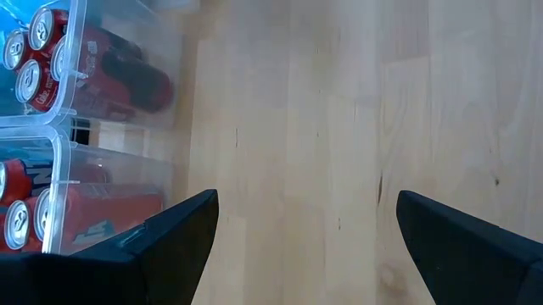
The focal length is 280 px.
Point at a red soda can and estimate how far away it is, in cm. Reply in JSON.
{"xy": [36, 85], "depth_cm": 32.1}
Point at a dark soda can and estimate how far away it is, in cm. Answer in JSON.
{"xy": [25, 173], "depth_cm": 34.0}
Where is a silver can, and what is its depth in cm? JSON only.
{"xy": [18, 228], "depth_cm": 30.2}
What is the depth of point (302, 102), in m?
0.30
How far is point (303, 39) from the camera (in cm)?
30.8
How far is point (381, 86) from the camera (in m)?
0.27
